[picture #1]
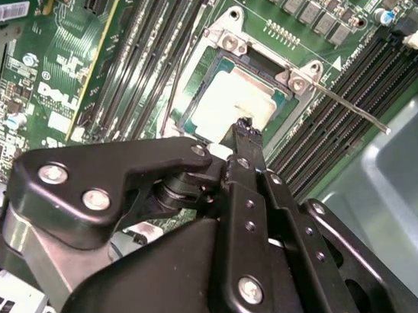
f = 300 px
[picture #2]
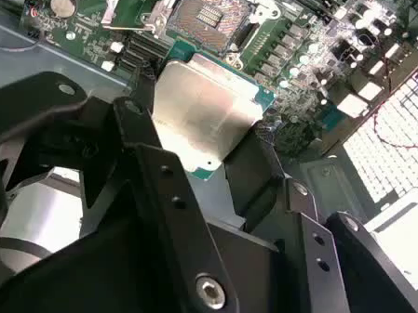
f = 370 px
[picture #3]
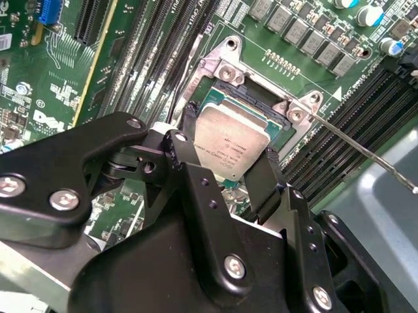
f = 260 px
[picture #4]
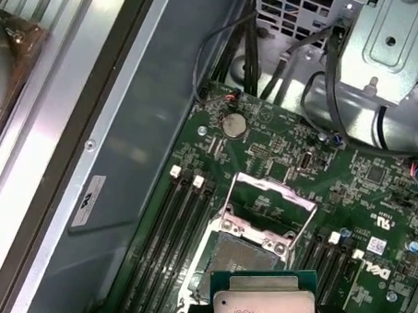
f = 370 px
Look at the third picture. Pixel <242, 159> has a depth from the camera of 15.1 cm.
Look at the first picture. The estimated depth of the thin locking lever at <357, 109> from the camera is 18.0 cm.
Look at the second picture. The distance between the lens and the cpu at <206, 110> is 14.5 cm.
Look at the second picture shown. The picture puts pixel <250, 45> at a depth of 32.7 cm.
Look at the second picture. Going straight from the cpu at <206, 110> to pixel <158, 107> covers 1.9 cm.
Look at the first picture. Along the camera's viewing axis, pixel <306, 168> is 20.9 cm out.
